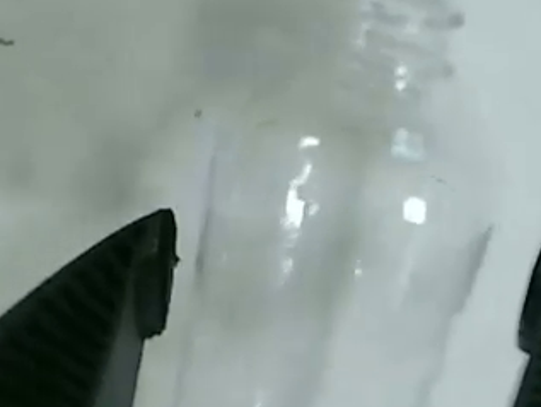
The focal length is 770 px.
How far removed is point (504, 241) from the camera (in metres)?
0.153

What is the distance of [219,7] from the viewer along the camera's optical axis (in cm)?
12.5

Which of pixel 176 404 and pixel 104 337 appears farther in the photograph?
pixel 176 404

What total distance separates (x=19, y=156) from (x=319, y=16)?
0.056 m

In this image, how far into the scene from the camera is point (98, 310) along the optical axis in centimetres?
10.9

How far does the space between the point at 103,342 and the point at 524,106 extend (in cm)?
8.7

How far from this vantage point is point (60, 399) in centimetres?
9.3

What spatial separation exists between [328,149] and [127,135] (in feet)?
0.116

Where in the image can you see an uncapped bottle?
(337,315)

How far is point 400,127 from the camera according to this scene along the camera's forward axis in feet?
0.455

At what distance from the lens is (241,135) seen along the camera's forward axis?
0.439ft

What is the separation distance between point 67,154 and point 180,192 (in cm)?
2.1

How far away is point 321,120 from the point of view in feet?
0.442

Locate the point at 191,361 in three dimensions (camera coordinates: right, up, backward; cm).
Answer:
(-1.5, -3.1, -15.1)

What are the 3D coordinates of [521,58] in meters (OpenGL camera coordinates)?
(0.045, 0.026, -0.138)

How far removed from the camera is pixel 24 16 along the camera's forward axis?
11.8 cm
